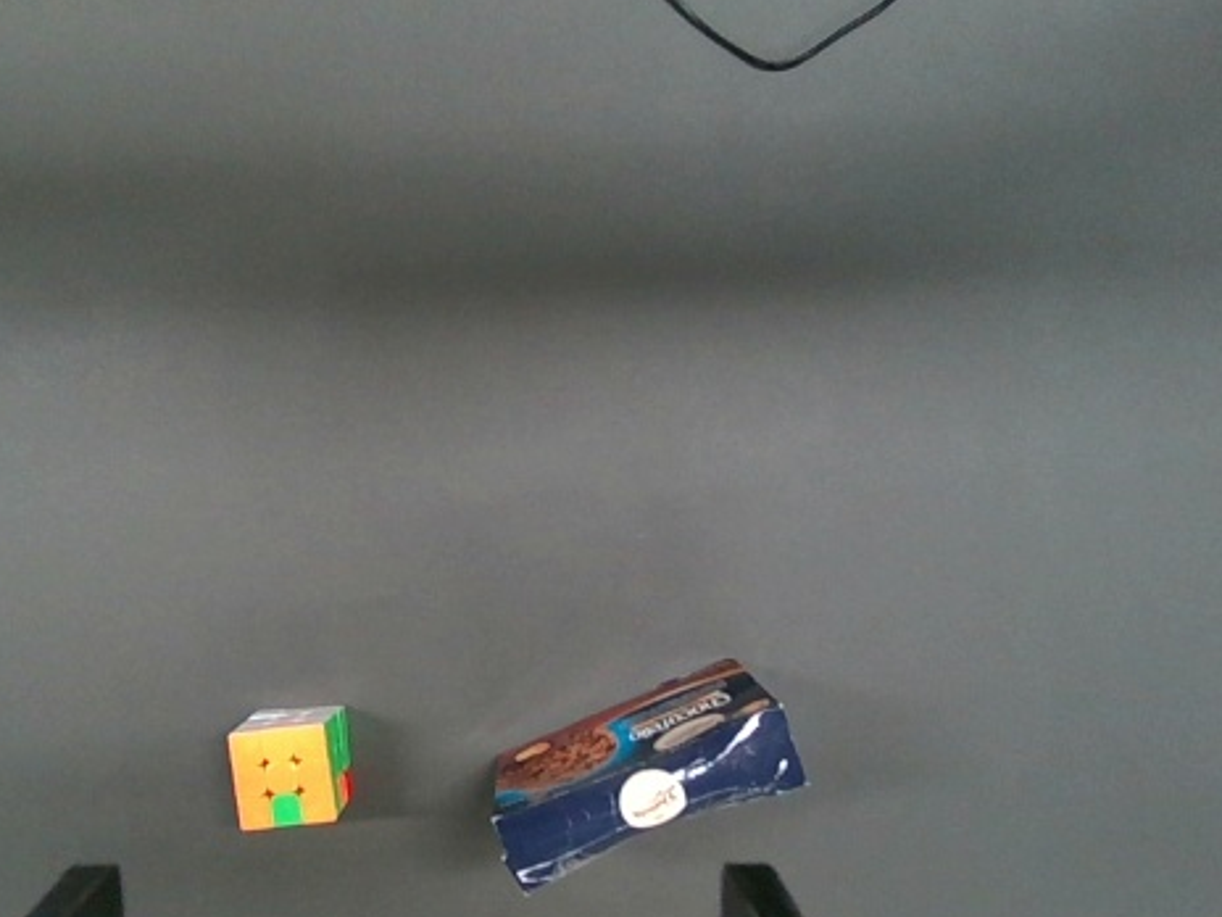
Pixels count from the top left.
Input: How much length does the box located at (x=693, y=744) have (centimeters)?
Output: approx. 15.6 cm
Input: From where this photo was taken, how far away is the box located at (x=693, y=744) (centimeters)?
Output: approx. 52.9 cm
